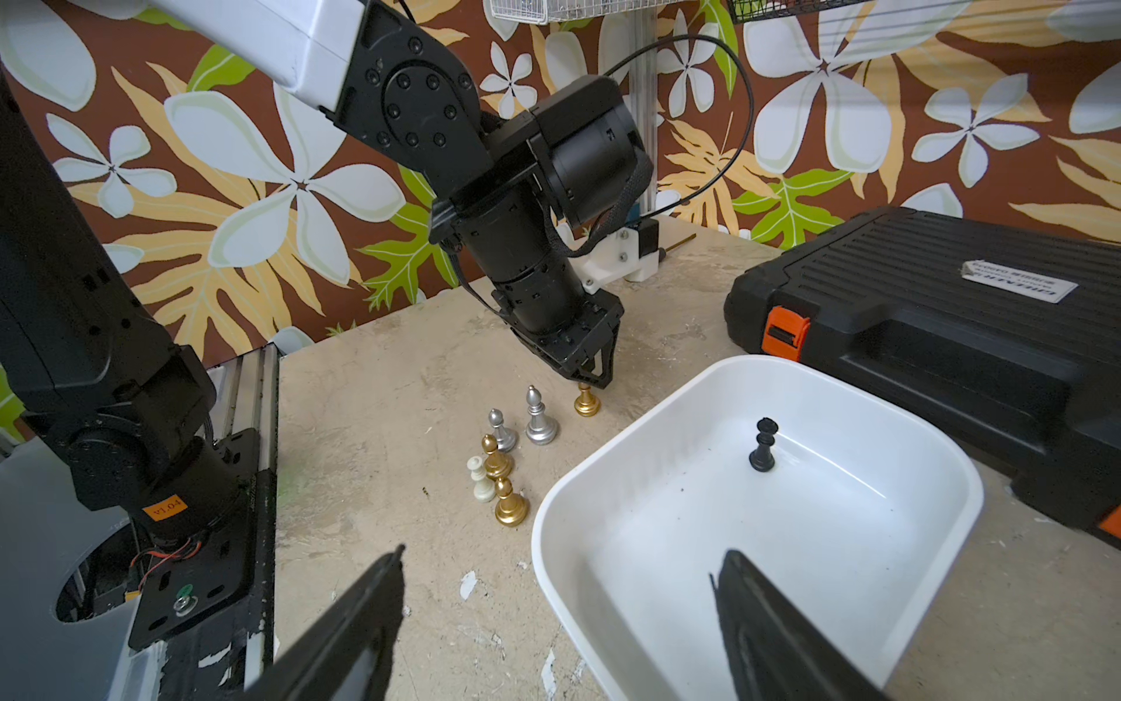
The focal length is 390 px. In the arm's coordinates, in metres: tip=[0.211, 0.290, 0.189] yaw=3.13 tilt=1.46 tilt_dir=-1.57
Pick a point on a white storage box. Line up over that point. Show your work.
White storage box: at (850, 524)
Going straight down, the gripper lands: below the image
Offset right in the image ≈ 0.177 m
Offset up in the image ≈ 0.113 m
Image right, in the arm's axes = (cos(yaw), sin(yaw)) = (cos(3.13), sin(3.13)) = (-1.000, 0.012)
Image up, in the arm's axes = (-sin(yaw), cos(yaw)) = (-0.012, -1.000)
Move = offset right × image right + offset up × image up = 0.177 × (-1.000, 0.012) + 0.113 × (-0.012, -1.000) = (-0.178, -0.111) m
Goal = tip + move = (0.211, 0.290) + (-0.178, -0.111) = (0.033, 0.179) m
Distance to move = √((-0.178)² + (-0.111)²) = 0.210 m
Lined up before moving (within 0.02 m)? 0.210 ≥ 0.02, so no
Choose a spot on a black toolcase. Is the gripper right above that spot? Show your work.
Black toolcase: at (866, 305)
Going straight down, the gripper lands: below the image
Offset right in the image ≈ 0.246 m
Offset up in the image ≈ 0.245 m
Image right, in the arm's axes = (cos(yaw), sin(yaw)) = (cos(3.13), sin(3.13)) = (-1.000, 0.012)
Image up, in the arm's axes = (-sin(yaw), cos(yaw)) = (-0.012, -1.000)
Move = offset right × image right + offset up × image up = 0.246 × (-1.000, 0.012) + 0.245 × (-0.012, -1.000) = (-0.249, -0.242) m
Goal = tip + move = (0.211, 0.290) + (-0.249, -0.242) = (-0.038, 0.048) m
Distance to move = √((-0.249)² + (-0.242)²) = 0.347 m
Lined up (within 0.02 m)? 0.347 ≥ 0.02, so no
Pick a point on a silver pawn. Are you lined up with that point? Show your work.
Silver pawn: at (508, 436)
Going straight down, the gripper lands: below the image
Offset right in the image ≈ -0.073 m
Offset up in the image ≈ 0.216 m
Image right, in the arm's axes = (cos(yaw), sin(yaw)) = (cos(3.13), sin(3.13)) = (-1.000, 0.012)
Image up, in the arm's axes = (-sin(yaw), cos(yaw)) = (-0.012, -1.000)
Move = offset right × image right + offset up × image up = -0.073 × (-1.000, 0.012) + 0.216 × (-0.012, -1.000) = (0.070, -0.217) m
Goal = tip + move = (0.211, 0.290) + (0.070, -0.217) = (0.281, 0.073) m
Distance to move = √(0.070² + (-0.217)²) = 0.228 m
Lined up (within 0.02 m)? 0.228 ≥ 0.02, so no
